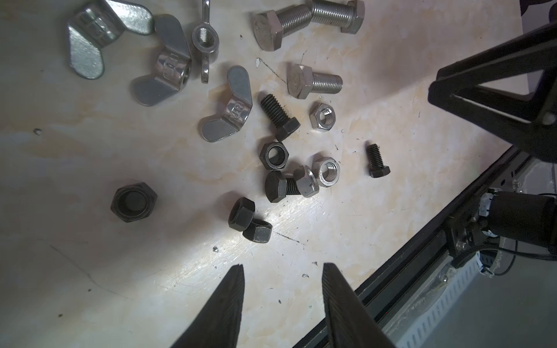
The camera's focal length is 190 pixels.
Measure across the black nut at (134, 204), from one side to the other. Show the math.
Real span ≈ 2.0 cm
Edge pixels: (129, 185), (138, 219)
Span in pixels = √((138 − 129)² + (219 − 185)²) = 35 px
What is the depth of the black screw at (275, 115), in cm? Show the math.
Real span ≈ 3.3 cm
Edge pixels: (262, 99), (290, 134)
Span in pixels = √((290 − 262)² + (134 − 99)²) = 45 px
Distance from the camera = focal length × real span / span in pixels = 190 × 3.3 / 45 = 13.9 cm
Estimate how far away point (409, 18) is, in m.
0.230
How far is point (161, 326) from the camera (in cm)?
13.6
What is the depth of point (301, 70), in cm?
14.9
